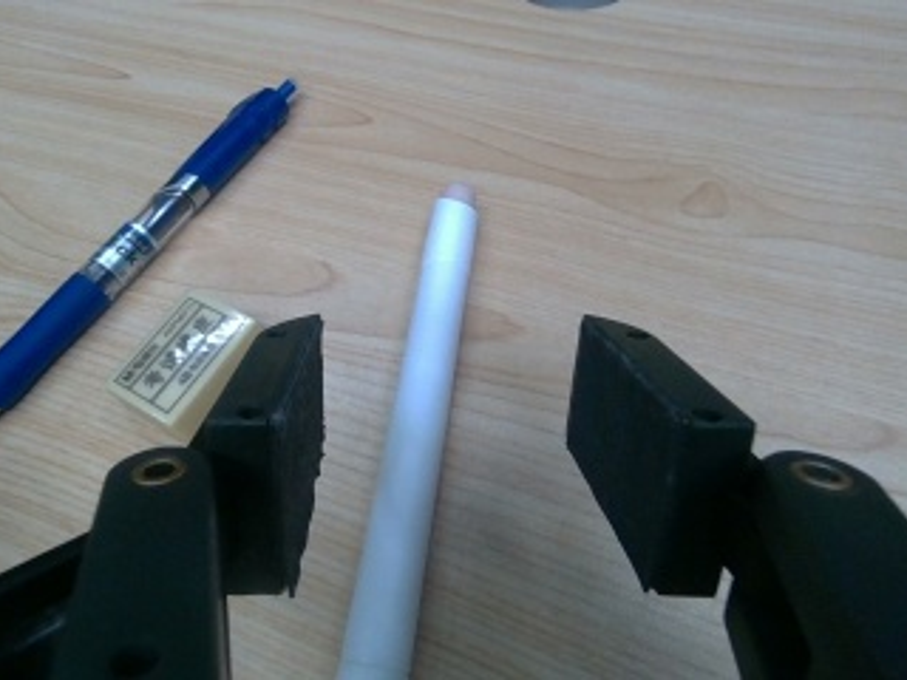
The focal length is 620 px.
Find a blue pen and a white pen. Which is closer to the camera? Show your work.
Blue pen: at (15, 366), depth ≈ 15.2 cm
White pen: at (386, 602), depth ≈ 11.5 cm
Depths: 11.5 < 15.2
Closer: white pen
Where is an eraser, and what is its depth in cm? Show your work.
Position in the image: (168, 383)
Edge pixels: (148, 414), (222, 308)
Size in the image = √((222 − 148)² + (414 − 308)²) = 129 px
Physical size ≈ 3.0 cm
Depth = focal length × physical size / size in the image = 620 × 3.0 / 129 = 14.4 cm
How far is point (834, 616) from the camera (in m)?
0.05
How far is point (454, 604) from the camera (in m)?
0.12
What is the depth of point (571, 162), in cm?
18.3
